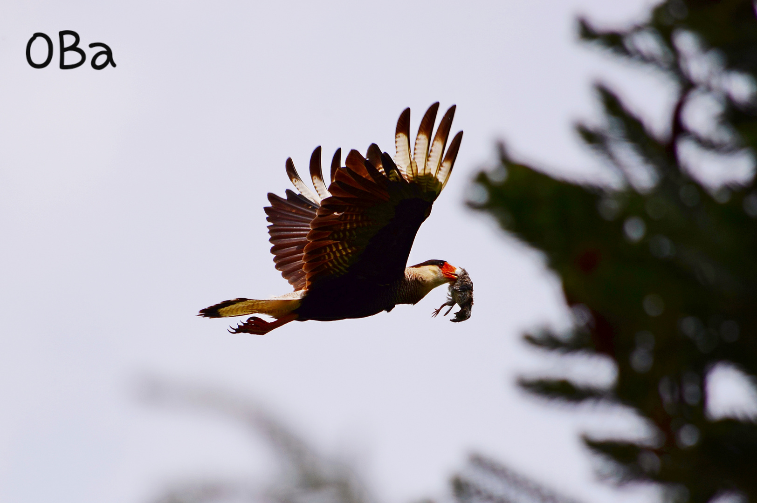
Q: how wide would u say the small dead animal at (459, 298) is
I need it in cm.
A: Maybe 5.9 cm.
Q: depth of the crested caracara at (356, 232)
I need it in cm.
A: Its depth is about 235.3 cm.
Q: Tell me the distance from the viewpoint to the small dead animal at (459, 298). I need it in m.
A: I'd estimate 2.569 m.
